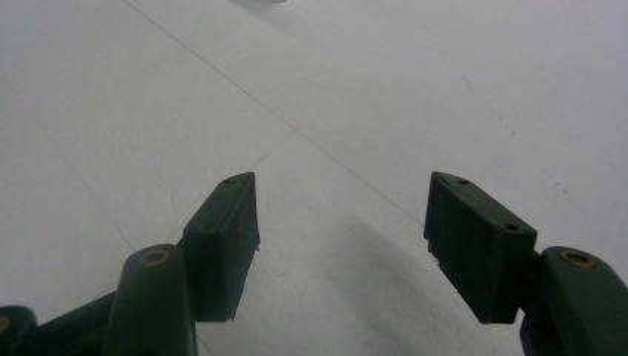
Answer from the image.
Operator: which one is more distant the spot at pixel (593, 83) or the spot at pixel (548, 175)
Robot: the spot at pixel (593, 83)
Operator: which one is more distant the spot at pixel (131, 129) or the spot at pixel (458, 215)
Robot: the spot at pixel (131, 129)
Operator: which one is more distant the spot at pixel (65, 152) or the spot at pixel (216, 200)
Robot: the spot at pixel (65, 152)
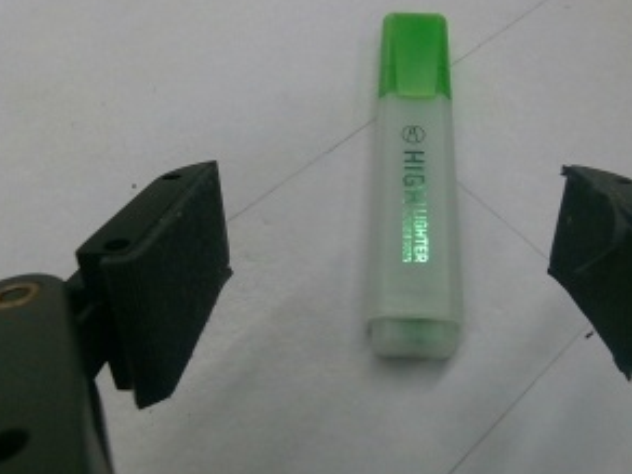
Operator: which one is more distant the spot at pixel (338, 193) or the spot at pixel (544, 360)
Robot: the spot at pixel (338, 193)
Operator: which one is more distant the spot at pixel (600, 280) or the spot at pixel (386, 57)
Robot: the spot at pixel (386, 57)
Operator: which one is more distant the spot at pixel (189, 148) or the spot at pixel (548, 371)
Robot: the spot at pixel (189, 148)
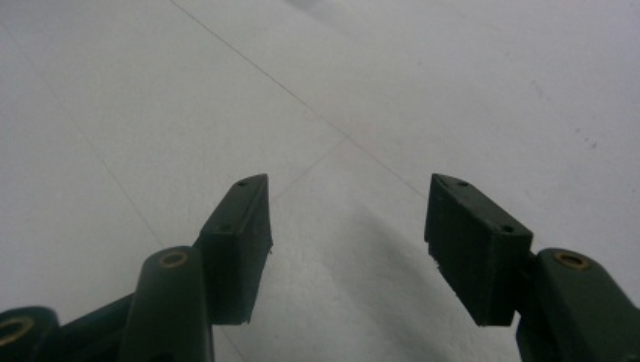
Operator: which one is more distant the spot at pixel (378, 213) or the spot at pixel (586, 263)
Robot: the spot at pixel (378, 213)
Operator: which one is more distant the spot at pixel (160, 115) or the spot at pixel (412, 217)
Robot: the spot at pixel (160, 115)
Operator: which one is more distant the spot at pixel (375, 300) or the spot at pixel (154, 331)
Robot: the spot at pixel (375, 300)
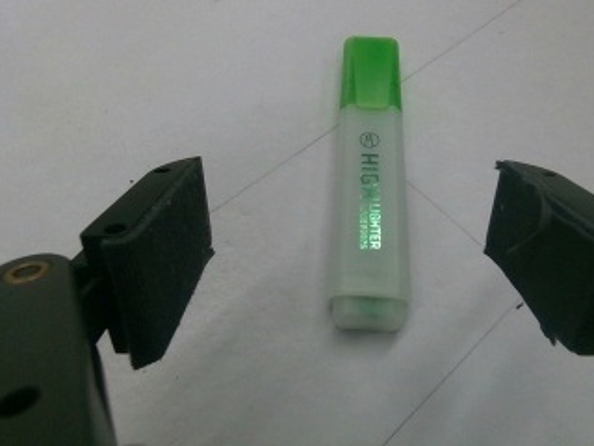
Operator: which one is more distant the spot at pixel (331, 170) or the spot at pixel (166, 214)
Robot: the spot at pixel (331, 170)
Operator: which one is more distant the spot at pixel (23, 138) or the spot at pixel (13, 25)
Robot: the spot at pixel (13, 25)
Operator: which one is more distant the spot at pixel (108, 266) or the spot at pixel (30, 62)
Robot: the spot at pixel (30, 62)
